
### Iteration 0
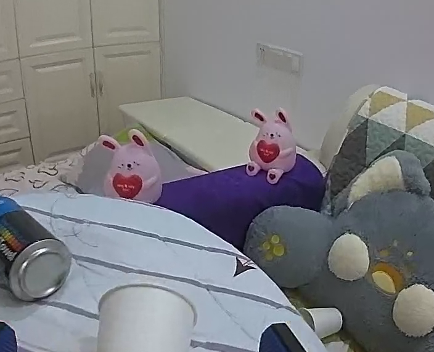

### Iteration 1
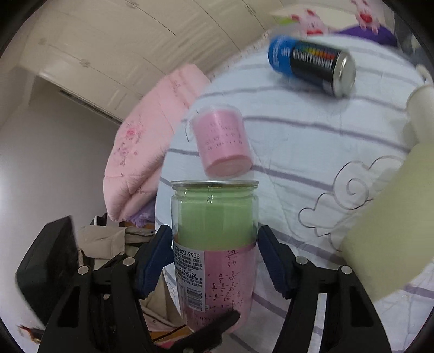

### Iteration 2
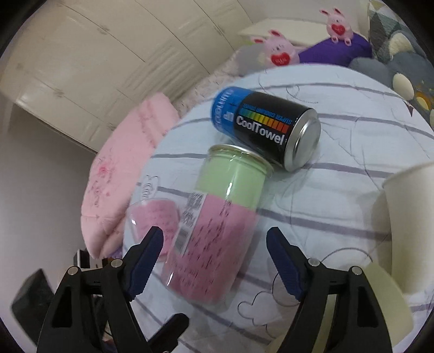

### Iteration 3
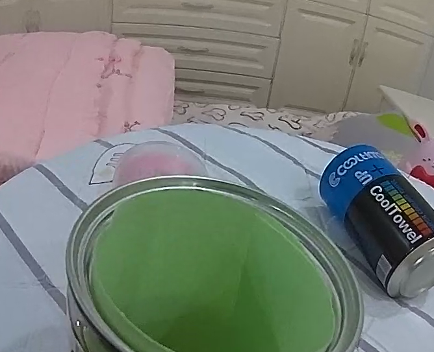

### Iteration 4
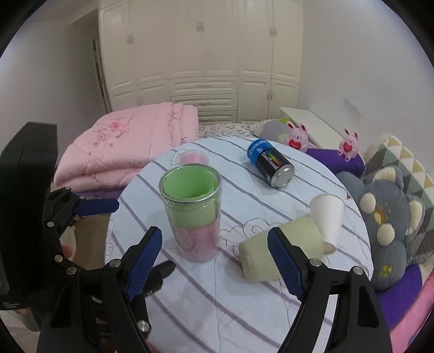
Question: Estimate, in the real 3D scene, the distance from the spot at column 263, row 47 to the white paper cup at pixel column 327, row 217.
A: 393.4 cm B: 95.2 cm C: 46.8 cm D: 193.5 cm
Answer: D

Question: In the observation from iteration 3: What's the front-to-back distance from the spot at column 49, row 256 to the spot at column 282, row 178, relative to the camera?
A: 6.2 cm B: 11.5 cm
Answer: B

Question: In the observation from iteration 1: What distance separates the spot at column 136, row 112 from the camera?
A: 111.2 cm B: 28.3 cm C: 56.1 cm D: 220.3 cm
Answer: A

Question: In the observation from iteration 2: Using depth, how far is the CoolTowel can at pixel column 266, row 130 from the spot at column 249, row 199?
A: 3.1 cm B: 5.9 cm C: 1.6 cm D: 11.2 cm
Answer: B

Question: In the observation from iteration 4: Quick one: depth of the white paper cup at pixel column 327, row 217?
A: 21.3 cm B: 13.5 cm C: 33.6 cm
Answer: A

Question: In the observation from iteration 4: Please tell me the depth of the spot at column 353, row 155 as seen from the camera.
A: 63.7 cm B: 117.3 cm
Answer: A

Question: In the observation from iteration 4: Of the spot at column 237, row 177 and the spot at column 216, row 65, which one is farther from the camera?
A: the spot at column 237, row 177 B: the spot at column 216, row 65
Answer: B

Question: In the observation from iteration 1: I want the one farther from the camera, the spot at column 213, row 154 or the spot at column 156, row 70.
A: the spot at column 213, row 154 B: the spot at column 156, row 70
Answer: B

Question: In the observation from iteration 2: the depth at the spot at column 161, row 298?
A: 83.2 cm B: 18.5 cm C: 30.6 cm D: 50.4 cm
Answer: B

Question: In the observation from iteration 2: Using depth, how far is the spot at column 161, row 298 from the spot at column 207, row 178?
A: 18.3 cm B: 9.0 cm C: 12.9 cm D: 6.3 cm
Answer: A

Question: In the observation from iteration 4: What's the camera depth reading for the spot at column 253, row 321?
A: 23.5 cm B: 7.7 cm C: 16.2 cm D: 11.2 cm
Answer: C

